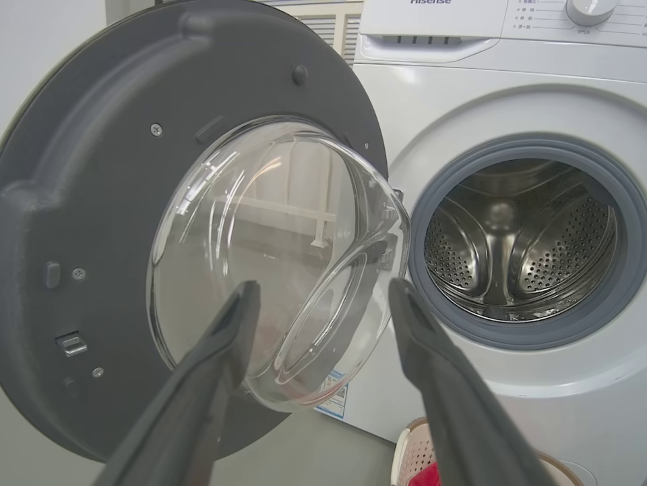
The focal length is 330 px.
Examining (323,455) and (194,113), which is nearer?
(194,113)

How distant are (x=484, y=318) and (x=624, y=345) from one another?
18.9 centimetres

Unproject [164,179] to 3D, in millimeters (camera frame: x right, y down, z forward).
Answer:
(-81, -32, 168)

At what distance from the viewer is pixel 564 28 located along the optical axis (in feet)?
1.275

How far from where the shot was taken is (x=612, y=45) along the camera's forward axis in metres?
0.367

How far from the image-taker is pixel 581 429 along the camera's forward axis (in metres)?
0.467

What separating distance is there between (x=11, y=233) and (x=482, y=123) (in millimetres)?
504

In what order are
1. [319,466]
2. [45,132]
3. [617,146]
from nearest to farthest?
[45,132], [617,146], [319,466]

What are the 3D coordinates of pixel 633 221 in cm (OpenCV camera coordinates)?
(41.1, -2.9, 41.9)

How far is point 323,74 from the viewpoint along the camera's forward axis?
232 mm

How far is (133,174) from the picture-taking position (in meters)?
0.157

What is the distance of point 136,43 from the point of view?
15.1 cm

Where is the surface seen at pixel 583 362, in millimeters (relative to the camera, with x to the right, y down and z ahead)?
(391, 179, 469)

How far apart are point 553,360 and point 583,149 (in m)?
0.310

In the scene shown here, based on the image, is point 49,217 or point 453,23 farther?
point 453,23

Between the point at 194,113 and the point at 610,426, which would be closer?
the point at 194,113

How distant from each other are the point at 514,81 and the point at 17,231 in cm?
51.7

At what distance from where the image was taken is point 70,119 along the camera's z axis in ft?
0.457

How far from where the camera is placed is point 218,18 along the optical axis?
0.172 m

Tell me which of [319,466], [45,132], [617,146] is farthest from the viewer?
[319,466]

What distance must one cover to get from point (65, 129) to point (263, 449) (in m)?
0.609

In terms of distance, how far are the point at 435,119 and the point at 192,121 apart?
0.398 m

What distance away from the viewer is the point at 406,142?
50.3 cm
